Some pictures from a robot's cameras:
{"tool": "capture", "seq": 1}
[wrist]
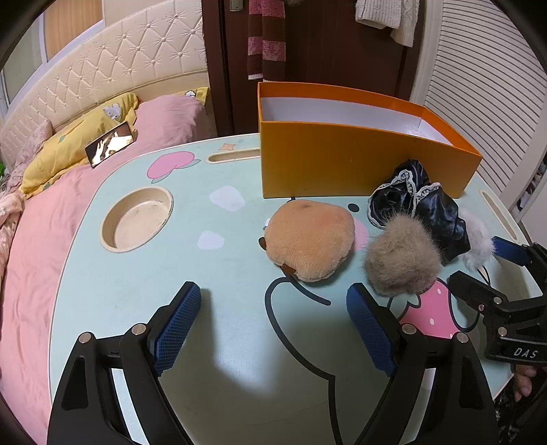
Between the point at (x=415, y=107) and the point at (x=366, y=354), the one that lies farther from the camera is the point at (x=415, y=107).
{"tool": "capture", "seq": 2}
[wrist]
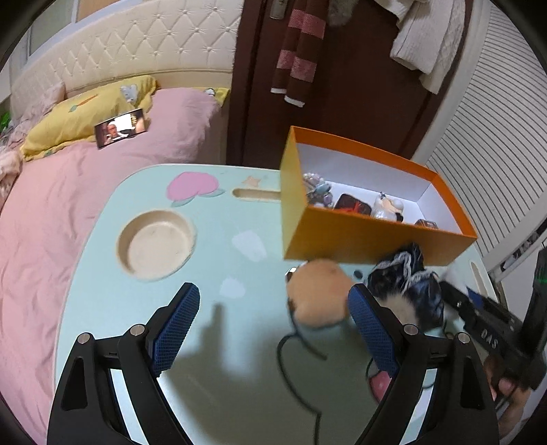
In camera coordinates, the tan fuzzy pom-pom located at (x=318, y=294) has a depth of 13.2 centimetres.
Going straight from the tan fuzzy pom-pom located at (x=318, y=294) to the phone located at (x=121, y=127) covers 60.1 centimetres.
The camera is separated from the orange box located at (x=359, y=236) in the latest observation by 15.3 centimetres.
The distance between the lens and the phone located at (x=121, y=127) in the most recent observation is 41.3 centimetres.
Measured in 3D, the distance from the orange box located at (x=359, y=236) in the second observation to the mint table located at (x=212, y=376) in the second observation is 14.6 centimetres.
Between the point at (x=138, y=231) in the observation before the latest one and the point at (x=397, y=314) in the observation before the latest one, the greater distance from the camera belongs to the point at (x=138, y=231) in the observation before the latest one.
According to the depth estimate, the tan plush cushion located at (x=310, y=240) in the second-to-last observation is 11.0 centimetres from the camera.
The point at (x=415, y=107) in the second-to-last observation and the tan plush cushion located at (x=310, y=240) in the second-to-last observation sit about 27.0 centimetres from each other.
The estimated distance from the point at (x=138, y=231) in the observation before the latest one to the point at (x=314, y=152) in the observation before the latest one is 15.7 centimetres.
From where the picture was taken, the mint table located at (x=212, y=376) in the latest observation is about 10.7 centimetres away.
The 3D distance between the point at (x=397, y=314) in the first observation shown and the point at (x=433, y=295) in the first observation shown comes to 3.7 centimetres.
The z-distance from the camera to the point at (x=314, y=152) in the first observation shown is 13.6 centimetres.
